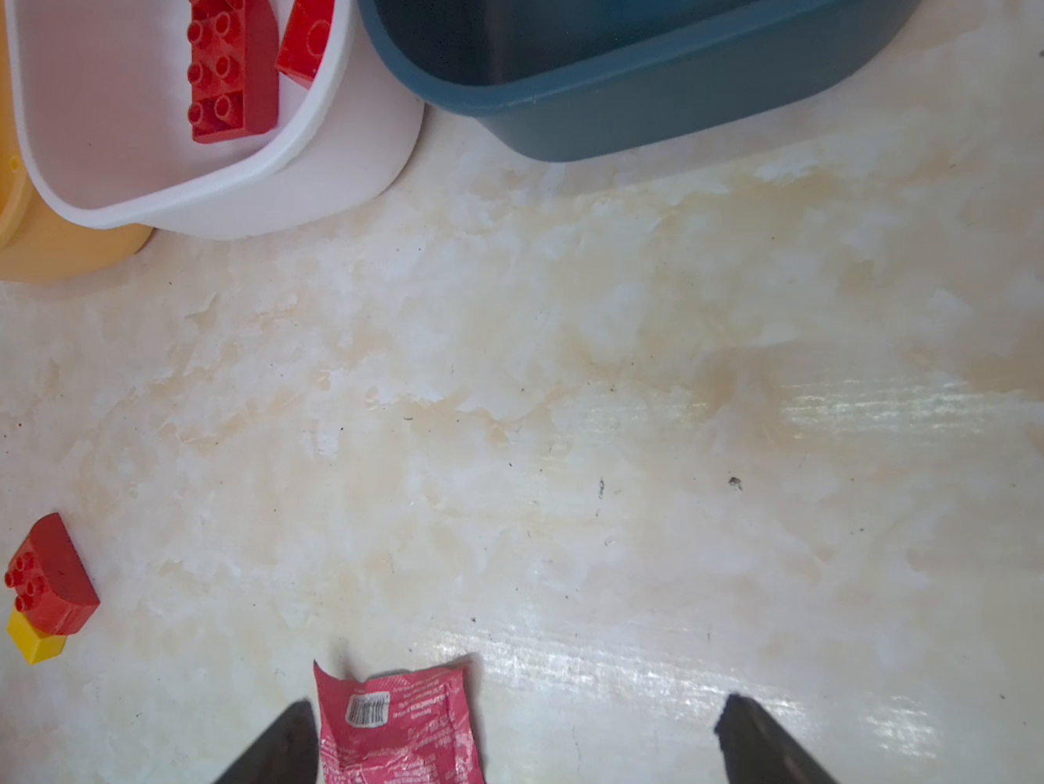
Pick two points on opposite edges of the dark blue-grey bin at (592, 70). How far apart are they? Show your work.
True span ~ 12.8 cm
Opposite edges: (393, 72), (852, 72)
Span in the image = 852 - 393 = 459 px
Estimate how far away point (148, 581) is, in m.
0.294
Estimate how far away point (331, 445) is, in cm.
24.1
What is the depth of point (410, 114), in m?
0.198
